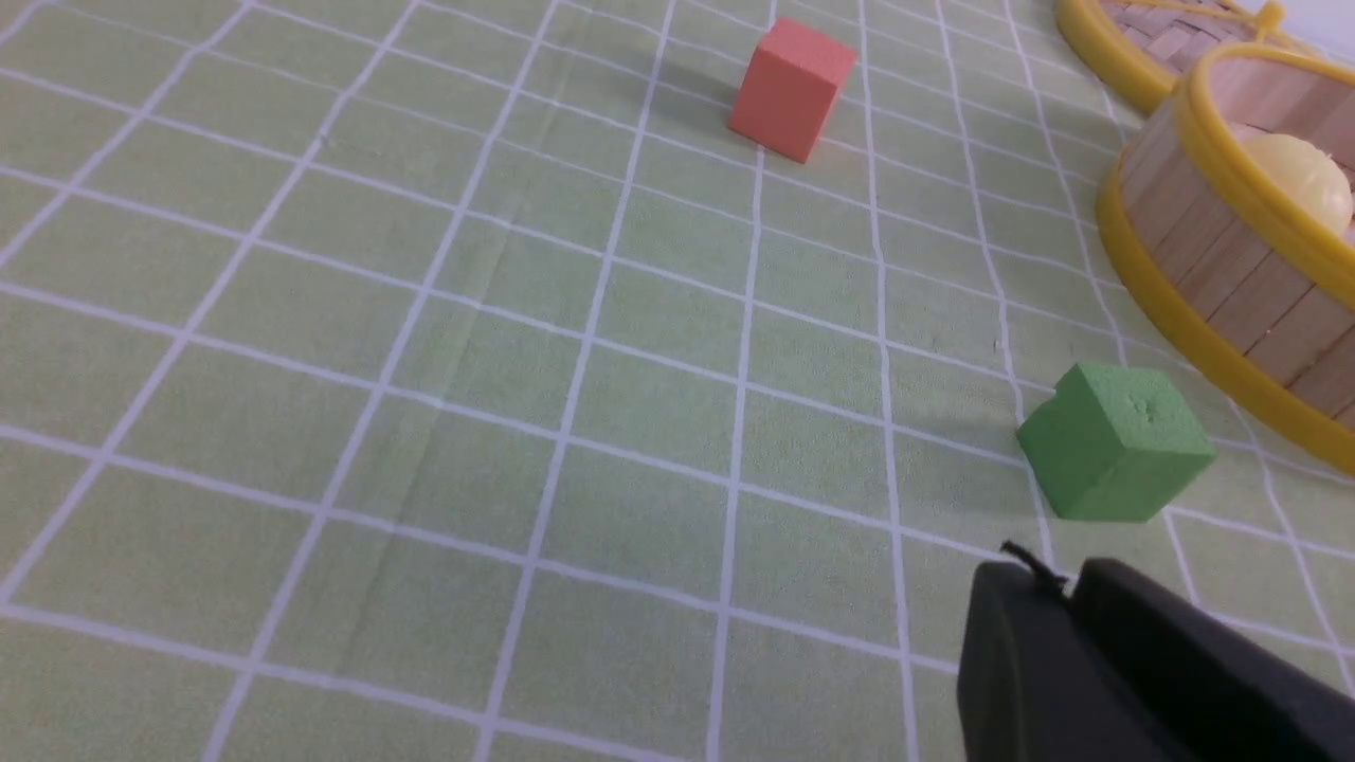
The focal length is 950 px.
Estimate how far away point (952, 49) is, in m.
0.51
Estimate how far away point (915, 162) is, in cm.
41.1
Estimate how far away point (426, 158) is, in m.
0.31
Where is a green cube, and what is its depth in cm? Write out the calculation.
Position in the image: (1115, 441)
Edge pixels: (1048, 501), (1173, 386)
Apparent size = √((1173 - 1048)² + (501 - 386)²) = 170 px
Actual size ≈ 5.2 cm
Depth = focal length × actual size / apparent size = 950 × 5.2 / 170 = 29.1 cm
